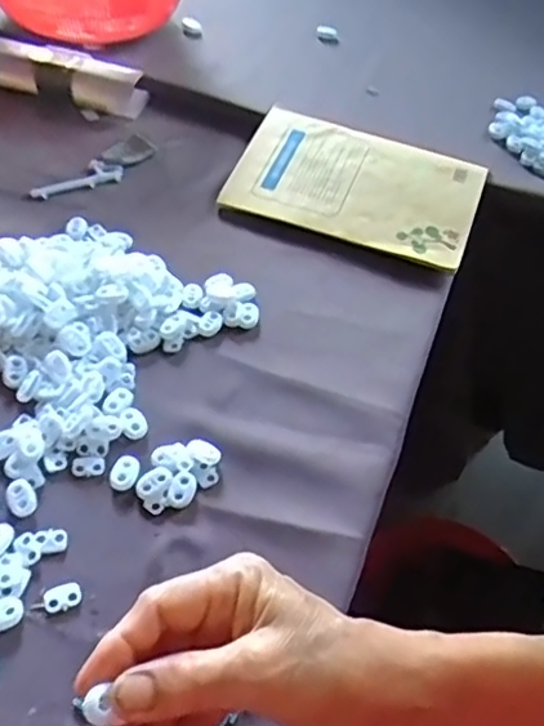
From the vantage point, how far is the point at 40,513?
1.409 ft

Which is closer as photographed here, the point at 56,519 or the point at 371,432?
the point at 56,519

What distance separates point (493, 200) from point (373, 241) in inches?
5.70

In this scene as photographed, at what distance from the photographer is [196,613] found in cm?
29.3

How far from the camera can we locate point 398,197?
0.617m

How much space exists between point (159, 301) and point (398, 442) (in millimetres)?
199

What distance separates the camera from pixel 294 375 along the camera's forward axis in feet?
1.688

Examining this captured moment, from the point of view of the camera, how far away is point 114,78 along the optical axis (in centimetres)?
69.3

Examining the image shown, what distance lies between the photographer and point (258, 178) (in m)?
0.640

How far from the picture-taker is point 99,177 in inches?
25.11

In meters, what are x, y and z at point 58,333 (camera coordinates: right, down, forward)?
(-0.147, -0.020, 0.509)

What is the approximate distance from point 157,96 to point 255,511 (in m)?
0.458

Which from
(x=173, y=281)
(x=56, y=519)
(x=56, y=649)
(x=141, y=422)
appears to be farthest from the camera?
(x=173, y=281)

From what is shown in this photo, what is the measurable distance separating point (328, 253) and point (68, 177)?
9.35 inches

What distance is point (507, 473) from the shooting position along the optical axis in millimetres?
1061

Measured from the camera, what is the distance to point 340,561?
42.9cm

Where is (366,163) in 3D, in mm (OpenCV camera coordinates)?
(85, -180, 651)

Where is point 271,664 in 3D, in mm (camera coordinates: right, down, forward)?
(0, 112, 270)

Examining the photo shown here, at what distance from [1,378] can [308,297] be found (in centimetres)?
22.9

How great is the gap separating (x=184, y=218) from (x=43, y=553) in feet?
1.000

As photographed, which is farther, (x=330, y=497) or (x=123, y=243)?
(x=123, y=243)

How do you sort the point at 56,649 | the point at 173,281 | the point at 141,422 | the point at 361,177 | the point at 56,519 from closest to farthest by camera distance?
the point at 56,649
the point at 56,519
the point at 141,422
the point at 173,281
the point at 361,177

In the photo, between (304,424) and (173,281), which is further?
(173,281)
